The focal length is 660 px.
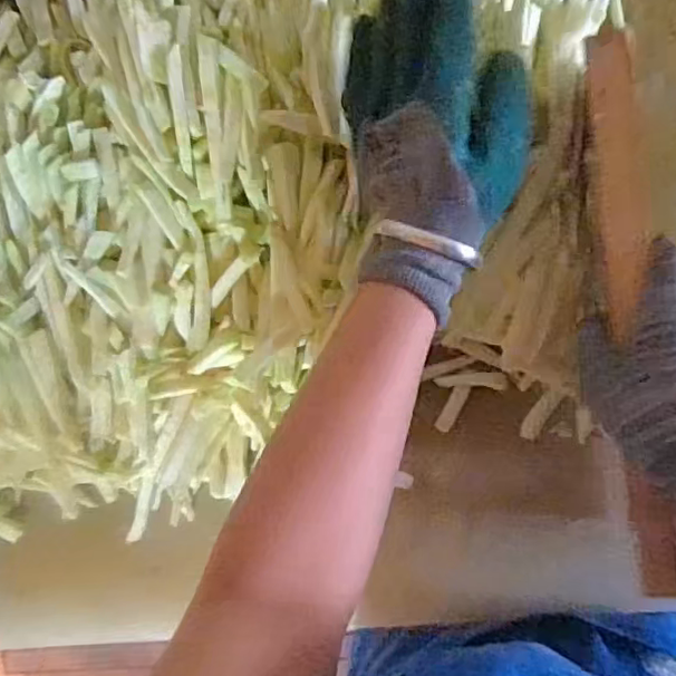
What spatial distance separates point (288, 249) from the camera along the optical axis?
43.3cm

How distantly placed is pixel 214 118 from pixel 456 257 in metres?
0.187

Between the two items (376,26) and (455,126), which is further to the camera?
(376,26)

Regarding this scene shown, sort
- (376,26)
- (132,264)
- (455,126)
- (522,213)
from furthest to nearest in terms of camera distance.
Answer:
(132,264) → (522,213) → (376,26) → (455,126)

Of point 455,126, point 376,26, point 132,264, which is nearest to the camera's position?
point 455,126

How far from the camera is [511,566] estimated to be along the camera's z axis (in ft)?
1.638

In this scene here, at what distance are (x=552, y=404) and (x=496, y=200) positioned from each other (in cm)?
18.7

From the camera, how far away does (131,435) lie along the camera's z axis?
49.1 cm

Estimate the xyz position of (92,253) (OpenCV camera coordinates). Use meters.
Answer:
(-0.168, -0.058, 0.445)

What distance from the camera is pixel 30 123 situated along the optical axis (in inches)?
16.96

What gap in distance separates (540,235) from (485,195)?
0.090 m

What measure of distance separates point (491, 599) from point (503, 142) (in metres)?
0.338

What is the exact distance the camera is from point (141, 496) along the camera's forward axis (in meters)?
0.512

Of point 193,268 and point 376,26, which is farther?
point 193,268

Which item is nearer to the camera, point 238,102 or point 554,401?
point 238,102

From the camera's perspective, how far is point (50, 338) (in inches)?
18.01

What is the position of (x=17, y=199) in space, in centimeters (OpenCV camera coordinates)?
(-22.2, -9.6, 44.7)

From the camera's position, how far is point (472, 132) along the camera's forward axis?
33.5 cm

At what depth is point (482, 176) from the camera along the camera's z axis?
13.12 inches

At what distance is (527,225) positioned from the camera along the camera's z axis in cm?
40.9

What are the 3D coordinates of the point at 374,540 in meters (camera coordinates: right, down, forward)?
(0.019, 0.104, 0.351)

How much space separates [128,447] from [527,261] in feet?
1.036

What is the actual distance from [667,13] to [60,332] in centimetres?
46.4
